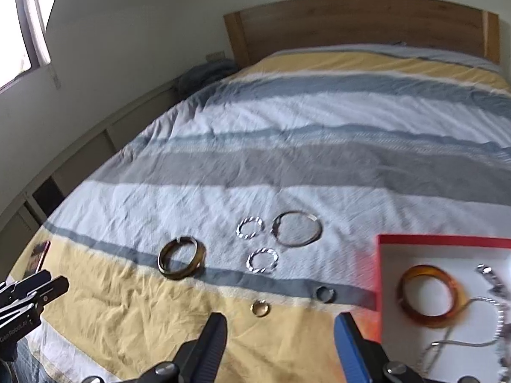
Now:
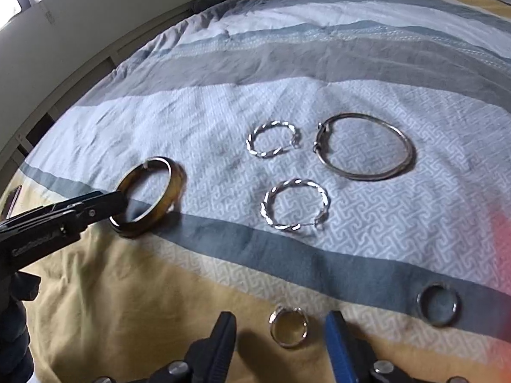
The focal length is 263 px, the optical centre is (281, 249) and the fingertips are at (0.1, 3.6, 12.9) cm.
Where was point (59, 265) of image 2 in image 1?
[118, 297]
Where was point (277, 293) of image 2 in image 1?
[254, 296]
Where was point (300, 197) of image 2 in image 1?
[264, 257]
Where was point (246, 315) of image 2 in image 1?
[241, 307]
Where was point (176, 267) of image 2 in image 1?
[206, 292]
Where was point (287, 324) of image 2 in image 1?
[259, 307]
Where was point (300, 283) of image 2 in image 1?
[265, 291]
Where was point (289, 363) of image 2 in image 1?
[260, 322]
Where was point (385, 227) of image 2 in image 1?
[301, 266]
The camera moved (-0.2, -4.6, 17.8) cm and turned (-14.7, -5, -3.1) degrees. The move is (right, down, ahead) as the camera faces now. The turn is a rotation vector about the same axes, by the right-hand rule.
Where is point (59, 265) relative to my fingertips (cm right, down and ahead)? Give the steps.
Same point in image 1: (118, 297)
Lens distortion: too large to triangulate
Estimated depth ~ 18.3 cm
Right of the camera ~ -21.2 cm
Down from the camera ~ 1.5 cm
Offset = (right, down, depth) - fingertips = (-21.2, 1.5, 18.3) - (0.1, 3.6, 12.9) = (-21.3, -2.1, 5.4) cm
Is that point where the fingertips would close? no
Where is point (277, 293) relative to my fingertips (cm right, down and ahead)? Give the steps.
Same point in image 1: (254, 296)
Lens distortion: small
Without the rotation = (254, 296) rotated by (14.7, 5, 3.1) degrees = (277, 227)
Disparity in y = 227 - 293 = -66 px
Pixels from centre = 227 - 249 = -22 px
Depth = (focal length * move down - pixels from centre * move ahead) / disparity = (263 * (-4.6) - (-22) * 17.8) / (-66) = (-1209.8 - (-391.6)) / (-66) = -818.2 / (-66) = 12.4 cm
Right of the camera = (x - centre x) * depth / focal length = (277 - 281) * 12.4 / 263 = -0.2 cm
Down from the camera = (y - centre y) * depth / focal length = (293 - 249) * 12.4 / 263 = 2.1 cm
Offset = (right, down, depth) - fingertips = (-0.2, 2.1, 12.4) - (0.1, 3.6, 12.9) = (-0.3, -1.5, -0.5) cm
Is that point where the fingertips would close? maybe
